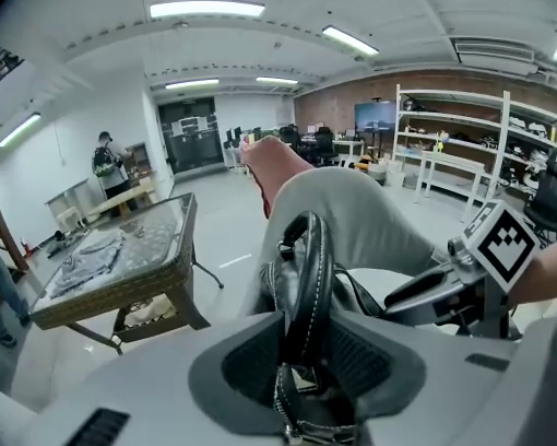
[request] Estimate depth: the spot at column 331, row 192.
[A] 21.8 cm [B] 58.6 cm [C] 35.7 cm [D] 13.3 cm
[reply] C
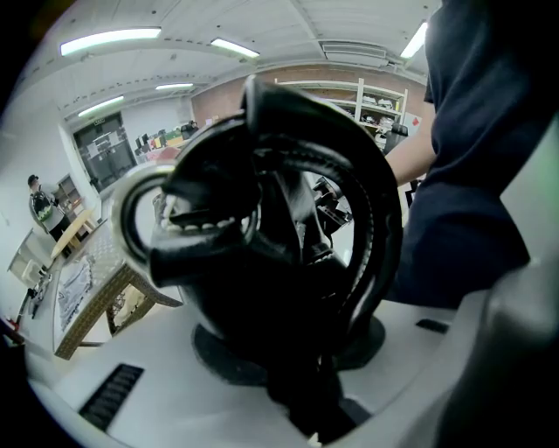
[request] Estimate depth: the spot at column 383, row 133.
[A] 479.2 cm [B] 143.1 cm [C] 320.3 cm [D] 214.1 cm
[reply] D
